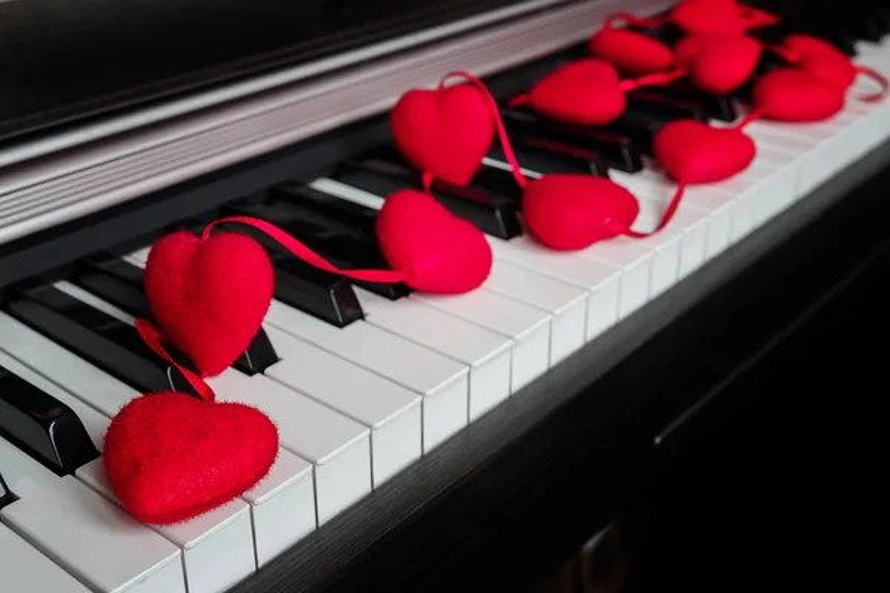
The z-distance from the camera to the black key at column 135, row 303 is 20.7 inches.
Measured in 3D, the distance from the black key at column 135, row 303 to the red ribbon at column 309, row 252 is 2.2 inches.
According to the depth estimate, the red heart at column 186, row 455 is 17.1 inches from the camera.
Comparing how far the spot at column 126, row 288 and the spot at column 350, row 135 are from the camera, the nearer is the spot at column 126, row 288.
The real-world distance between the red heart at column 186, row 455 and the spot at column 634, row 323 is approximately 7.7 inches.
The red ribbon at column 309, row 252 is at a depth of 21.1 inches.
